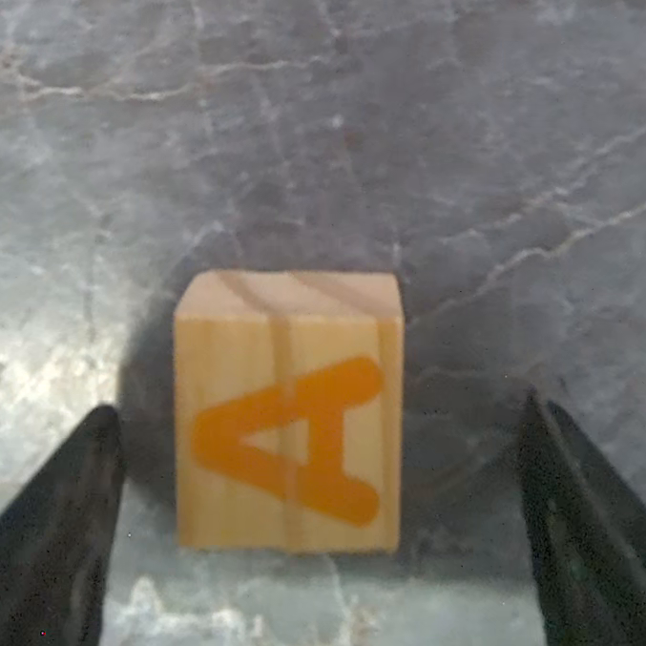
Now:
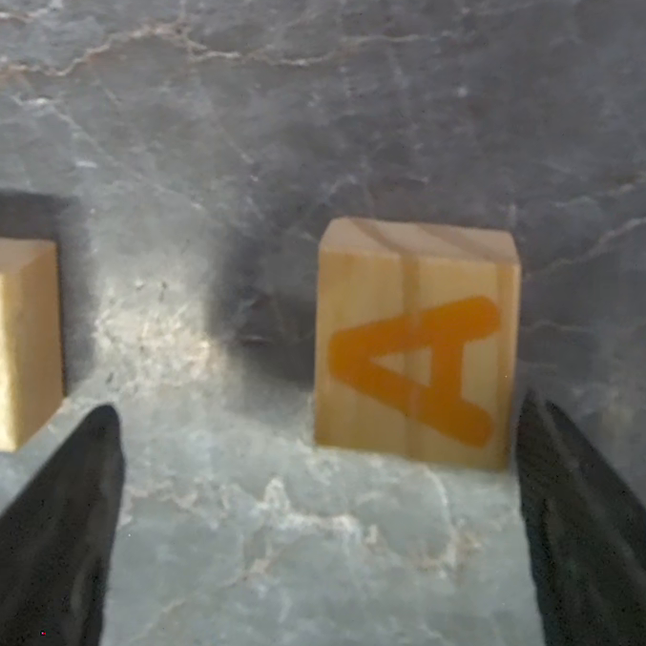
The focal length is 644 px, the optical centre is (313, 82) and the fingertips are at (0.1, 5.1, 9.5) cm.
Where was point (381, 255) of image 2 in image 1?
[247, 318]
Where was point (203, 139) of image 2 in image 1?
[41, 191]
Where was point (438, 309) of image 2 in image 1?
[313, 375]
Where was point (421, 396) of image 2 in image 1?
[298, 476]
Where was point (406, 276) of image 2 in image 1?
[275, 340]
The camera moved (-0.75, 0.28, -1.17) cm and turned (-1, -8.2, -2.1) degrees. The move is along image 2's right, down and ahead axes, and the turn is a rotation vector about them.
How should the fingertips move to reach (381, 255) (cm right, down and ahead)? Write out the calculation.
In image 1: (247, 318)
Lens distortion: small
With the camera's turn undone = (247, 318) rotated by (1, 8.2, 2.1) degrees = (331, 303)
Disparity in x = 331 - 381 = -50 px
Pixels from centre = 331 - 313 = 18 px
Depth = (focal length × move right - pixels from centre × move ahead) / disparity = (644 × (-0.75) - 18 × (-1.17)) / (-50) = (-483 - (-21.06)) / (-50) = -461.94 / (-50) = 9.2 cm
Right of the camera ≈ 1.0 cm
Down from the camera ≈ 2.3 cm
From the fingertips = (right, down, depth) - fingertips = (1.0, 2.3, 9.2) - (0.1, 5.1, 9.5) = (0.9, -2.8, -0.3) cm
Would closing now pinch that exact spot? no
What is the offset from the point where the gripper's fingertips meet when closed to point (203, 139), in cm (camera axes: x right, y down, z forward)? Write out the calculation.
In image 1: (41, 191)
Lens distortion: small
With the camera's turn undone = (41, 191) rotated by (1, 8.2, 2.1) degrees = (141, 167)
Disparity in x = 141 - 203 = -62 px
Pixels from centre = 141 - 313 = -172 px
Depth = (focal length × move right - pixels from centre × move ahead) / disparity = (644 × (-0.75) - (-172) × (-1.17)) / (-62) = (-483 - 201.24) / (-62) = -684.24 / (-62) = 11.0 cm
Right of the camera = (x - centre x) × depth / focal length = (203 - 313) × 11.0 / 644 = -1.9 cm
Down from the camera = (y - centre y) × depth / focal length = (139 - 82) × 11.0 / 644 = 1.0 cm
From the fingertips = (right, down, depth) - fingertips = (-1.9, 1.0, 11.0) - (0.1, 5.1, 9.5) = (-2.0, -4.1, 1.5) cm
Would closing now pinch that exact spot? no
